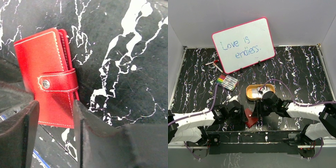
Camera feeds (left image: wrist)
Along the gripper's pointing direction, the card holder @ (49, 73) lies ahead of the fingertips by 0.029 m.
